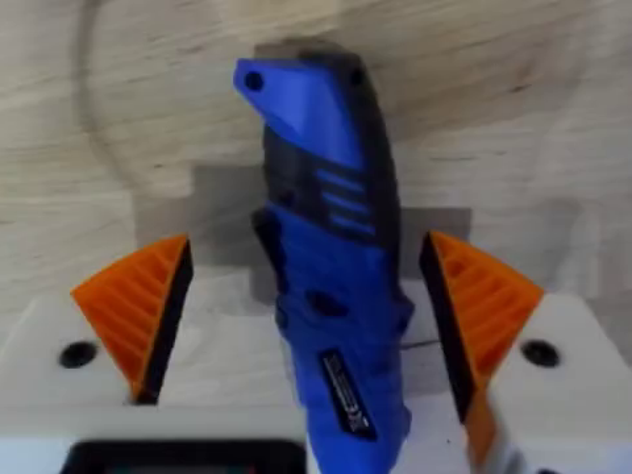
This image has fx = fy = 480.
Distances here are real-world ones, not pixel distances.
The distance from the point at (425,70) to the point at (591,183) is 8.7 centimetres.
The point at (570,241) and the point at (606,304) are 4.1 centimetres apart.
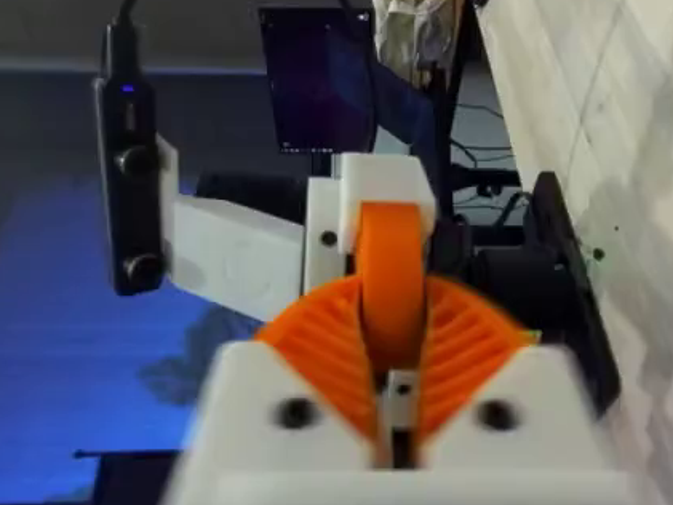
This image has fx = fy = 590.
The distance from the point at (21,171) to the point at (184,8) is 123.3 centimetres.
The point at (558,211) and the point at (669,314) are 15.7 centimetres apart.
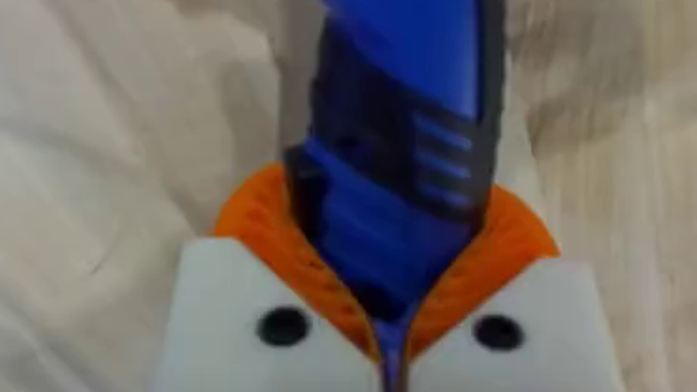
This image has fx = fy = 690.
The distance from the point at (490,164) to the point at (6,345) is 24.4 centimetres.
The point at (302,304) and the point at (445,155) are 4.8 centimetres apart.
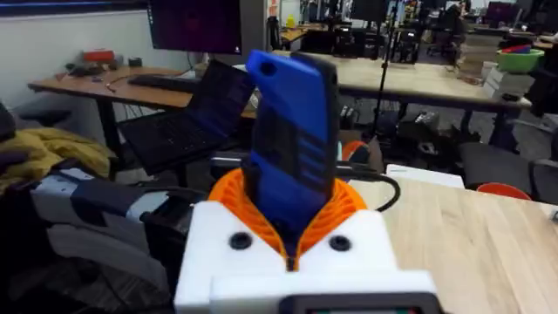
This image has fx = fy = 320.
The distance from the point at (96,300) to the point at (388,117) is 276.7 centimetres.
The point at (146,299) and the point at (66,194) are 120.7 centimetres apart.
